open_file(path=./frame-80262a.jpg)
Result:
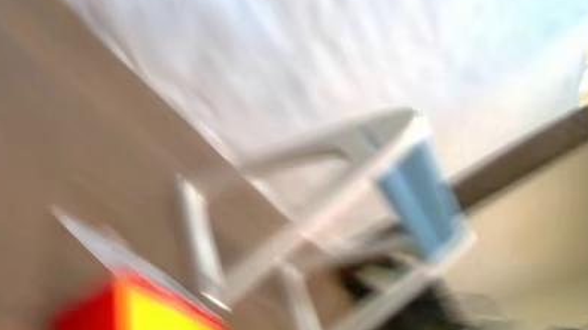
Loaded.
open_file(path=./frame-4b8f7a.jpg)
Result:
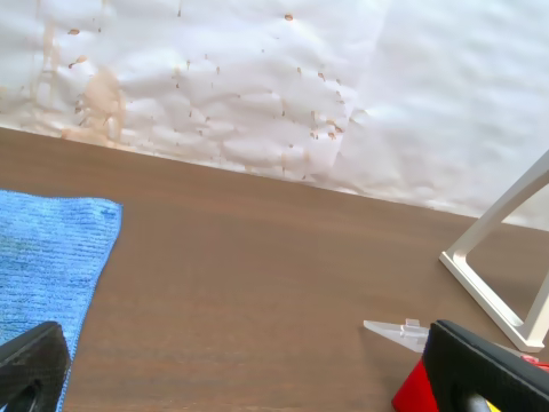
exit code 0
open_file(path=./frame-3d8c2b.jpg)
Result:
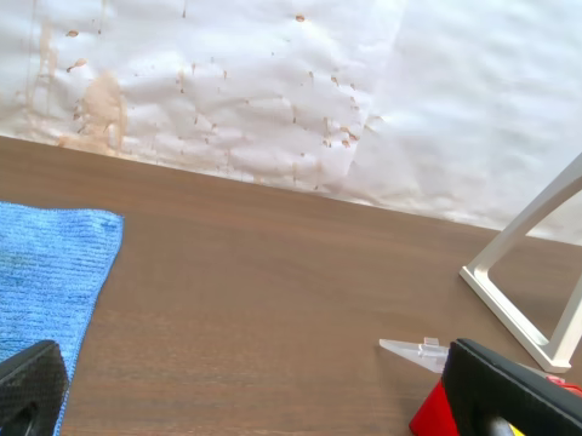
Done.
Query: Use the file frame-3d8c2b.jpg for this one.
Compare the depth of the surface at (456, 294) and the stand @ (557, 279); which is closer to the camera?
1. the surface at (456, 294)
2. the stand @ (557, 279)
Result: 1
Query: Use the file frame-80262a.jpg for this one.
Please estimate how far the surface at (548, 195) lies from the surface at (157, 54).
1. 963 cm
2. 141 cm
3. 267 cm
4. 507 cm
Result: 2
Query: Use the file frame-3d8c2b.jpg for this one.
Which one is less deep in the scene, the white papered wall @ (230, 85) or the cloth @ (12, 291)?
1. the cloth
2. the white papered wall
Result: 1
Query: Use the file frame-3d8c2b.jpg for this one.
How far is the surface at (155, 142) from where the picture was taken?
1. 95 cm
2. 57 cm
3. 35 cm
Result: 2
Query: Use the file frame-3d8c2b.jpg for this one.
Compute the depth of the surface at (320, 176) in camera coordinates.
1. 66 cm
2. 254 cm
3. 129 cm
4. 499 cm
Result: 1
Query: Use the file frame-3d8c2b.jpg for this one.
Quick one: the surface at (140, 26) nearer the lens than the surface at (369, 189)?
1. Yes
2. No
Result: 1
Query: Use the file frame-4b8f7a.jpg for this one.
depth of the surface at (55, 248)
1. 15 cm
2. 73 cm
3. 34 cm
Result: 3
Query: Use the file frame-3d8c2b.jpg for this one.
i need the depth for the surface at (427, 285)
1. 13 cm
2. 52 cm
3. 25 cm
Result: 2
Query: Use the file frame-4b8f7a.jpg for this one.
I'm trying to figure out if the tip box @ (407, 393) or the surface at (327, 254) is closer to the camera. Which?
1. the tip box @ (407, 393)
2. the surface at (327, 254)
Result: 1
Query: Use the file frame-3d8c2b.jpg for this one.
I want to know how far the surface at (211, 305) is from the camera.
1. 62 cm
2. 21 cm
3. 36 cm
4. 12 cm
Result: 3
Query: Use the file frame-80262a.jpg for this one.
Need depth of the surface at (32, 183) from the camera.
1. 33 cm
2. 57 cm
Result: 1
